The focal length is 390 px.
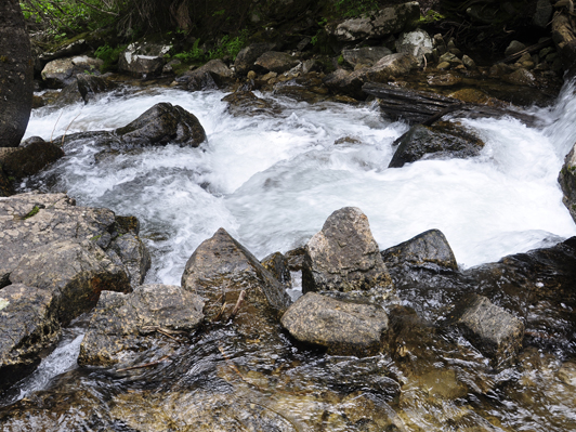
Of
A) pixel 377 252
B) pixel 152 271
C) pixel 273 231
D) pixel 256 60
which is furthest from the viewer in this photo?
pixel 256 60

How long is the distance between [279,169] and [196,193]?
158 cm

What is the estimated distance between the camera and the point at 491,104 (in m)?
8.17

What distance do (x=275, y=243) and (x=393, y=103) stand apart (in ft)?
15.2

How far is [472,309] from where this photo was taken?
10.8 ft

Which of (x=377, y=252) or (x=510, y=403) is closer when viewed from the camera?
(x=510, y=403)

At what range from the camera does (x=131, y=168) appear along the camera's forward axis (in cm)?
700

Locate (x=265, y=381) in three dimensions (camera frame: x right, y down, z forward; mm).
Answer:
(-153, 1142, 2714)

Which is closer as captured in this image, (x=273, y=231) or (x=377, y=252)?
(x=377, y=252)

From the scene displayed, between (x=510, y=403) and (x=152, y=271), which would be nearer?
(x=510, y=403)

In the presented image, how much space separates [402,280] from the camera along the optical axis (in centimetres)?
408

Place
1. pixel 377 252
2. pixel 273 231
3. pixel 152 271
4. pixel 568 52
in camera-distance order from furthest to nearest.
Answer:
pixel 568 52 > pixel 273 231 > pixel 152 271 > pixel 377 252

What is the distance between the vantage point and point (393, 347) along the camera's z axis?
307 centimetres

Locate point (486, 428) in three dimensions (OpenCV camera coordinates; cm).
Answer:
(128, 137, 253)

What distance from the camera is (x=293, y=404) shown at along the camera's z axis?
253 cm

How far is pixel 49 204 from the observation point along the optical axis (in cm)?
476

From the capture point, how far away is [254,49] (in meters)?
12.5

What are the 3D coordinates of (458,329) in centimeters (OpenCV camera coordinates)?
(142, 95, 328)

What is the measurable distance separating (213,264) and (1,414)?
185cm

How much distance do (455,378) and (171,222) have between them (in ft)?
13.6

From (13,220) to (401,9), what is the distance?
10744mm

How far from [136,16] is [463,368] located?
16.1m

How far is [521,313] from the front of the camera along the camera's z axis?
3.53 meters
